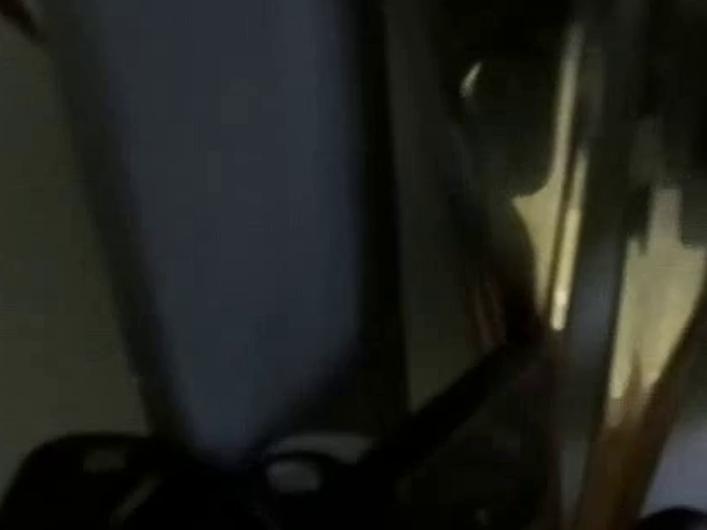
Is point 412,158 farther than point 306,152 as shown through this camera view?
Yes

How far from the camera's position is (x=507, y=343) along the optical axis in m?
0.151

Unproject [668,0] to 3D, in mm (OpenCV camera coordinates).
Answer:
(33, -27, 127)

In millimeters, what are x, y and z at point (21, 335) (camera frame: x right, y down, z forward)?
(-42, 9, 160)

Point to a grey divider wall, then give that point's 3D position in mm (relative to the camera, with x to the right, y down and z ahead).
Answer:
[208,26], at (-12, -20, 105)

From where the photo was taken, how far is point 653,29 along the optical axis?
0.129 m

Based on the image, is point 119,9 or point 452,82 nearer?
point 119,9

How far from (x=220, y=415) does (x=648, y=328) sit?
0.190ft

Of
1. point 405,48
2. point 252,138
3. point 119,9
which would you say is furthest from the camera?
point 405,48

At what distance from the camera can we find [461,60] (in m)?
0.132

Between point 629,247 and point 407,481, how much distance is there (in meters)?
0.044

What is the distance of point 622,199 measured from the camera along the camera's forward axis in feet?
0.469

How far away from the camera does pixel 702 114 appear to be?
0.441 feet

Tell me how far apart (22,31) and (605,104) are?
0.062m

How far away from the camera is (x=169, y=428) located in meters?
0.122

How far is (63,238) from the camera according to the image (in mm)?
150

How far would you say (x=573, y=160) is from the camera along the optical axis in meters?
0.137
